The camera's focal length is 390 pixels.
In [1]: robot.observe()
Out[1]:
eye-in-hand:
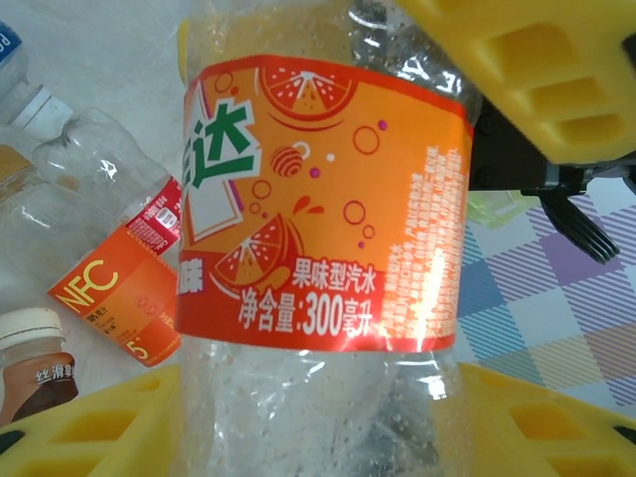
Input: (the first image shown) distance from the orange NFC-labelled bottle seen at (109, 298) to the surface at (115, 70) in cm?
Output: 24.6 centimetres
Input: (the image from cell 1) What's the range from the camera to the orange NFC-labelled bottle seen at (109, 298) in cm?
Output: 21.9 centimetres
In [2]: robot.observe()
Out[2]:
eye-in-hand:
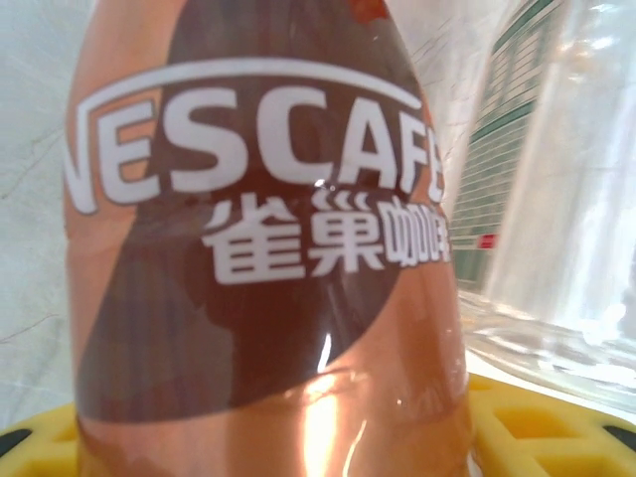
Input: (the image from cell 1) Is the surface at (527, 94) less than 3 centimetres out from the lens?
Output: no
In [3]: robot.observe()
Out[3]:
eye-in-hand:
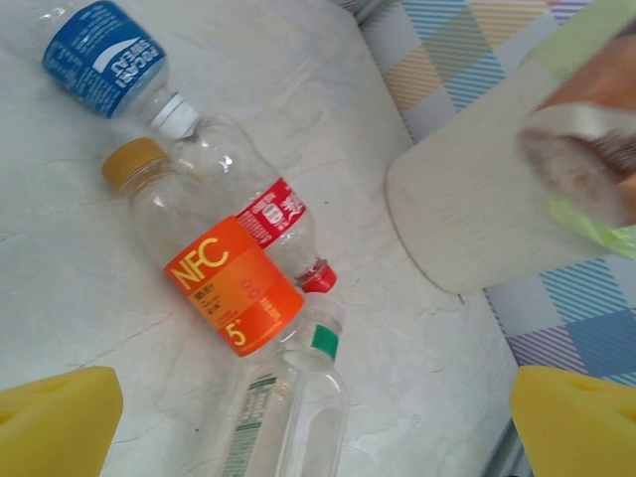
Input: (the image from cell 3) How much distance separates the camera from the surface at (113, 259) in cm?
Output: 24.3 centimetres
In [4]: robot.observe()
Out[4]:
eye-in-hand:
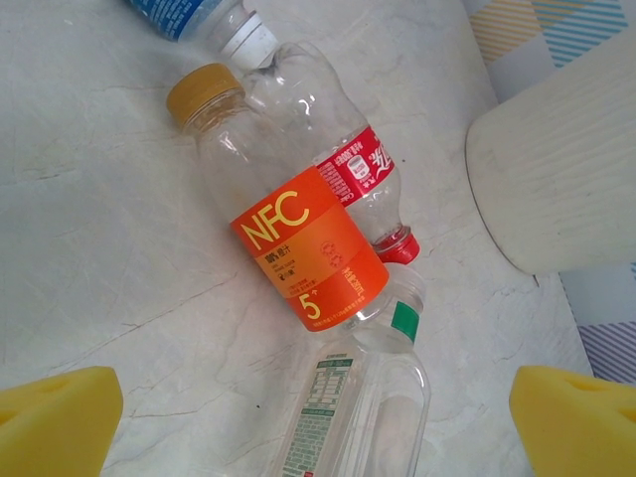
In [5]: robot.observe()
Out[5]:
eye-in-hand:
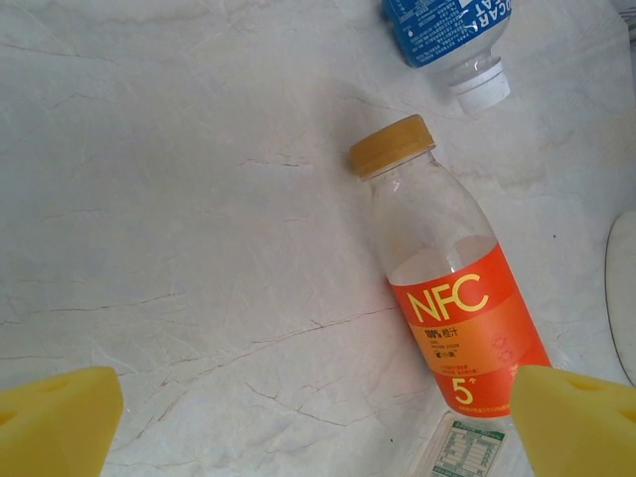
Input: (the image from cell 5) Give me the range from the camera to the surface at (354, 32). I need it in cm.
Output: 22.6 centimetres
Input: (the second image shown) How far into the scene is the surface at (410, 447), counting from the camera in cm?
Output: 5.1 centimetres
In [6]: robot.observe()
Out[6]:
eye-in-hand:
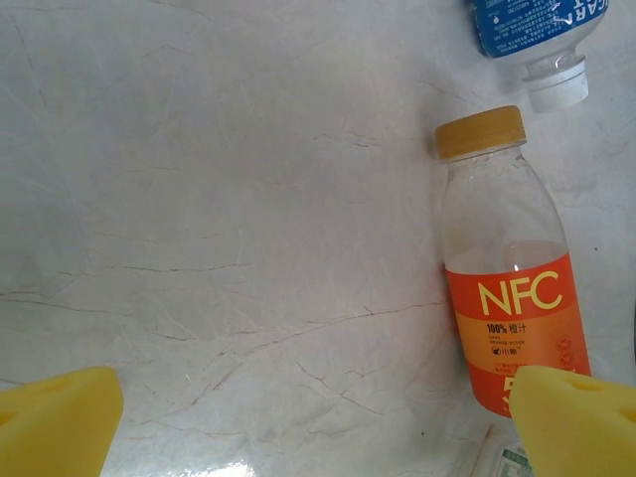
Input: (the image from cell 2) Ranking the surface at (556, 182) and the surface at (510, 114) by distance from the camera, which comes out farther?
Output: the surface at (556, 182)
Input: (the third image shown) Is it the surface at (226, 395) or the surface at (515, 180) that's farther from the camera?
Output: the surface at (515, 180)
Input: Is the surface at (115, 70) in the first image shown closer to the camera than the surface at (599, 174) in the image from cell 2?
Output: no
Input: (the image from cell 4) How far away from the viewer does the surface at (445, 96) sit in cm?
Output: 46.8 centimetres
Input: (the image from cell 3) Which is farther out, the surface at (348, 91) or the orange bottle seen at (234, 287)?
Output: the surface at (348, 91)
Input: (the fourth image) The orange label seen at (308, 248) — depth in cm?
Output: 19.2 centimetres
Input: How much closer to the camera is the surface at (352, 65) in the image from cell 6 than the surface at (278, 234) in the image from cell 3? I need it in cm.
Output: 9.8 centimetres
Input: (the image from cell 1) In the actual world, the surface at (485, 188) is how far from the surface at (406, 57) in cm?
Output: 7.0 centimetres
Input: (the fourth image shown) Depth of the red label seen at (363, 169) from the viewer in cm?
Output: 23.1 centimetres
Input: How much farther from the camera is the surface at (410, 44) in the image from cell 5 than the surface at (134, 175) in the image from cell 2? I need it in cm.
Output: 16.8 centimetres
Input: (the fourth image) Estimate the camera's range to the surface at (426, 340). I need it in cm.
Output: 32.1 centimetres
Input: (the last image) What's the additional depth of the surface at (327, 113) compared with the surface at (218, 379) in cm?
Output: 2.9 centimetres
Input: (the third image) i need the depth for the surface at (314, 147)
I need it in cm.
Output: 44.9 centimetres
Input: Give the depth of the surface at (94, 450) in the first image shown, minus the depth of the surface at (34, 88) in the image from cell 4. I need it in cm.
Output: -12.4 centimetres
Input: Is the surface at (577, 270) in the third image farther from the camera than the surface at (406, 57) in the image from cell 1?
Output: yes
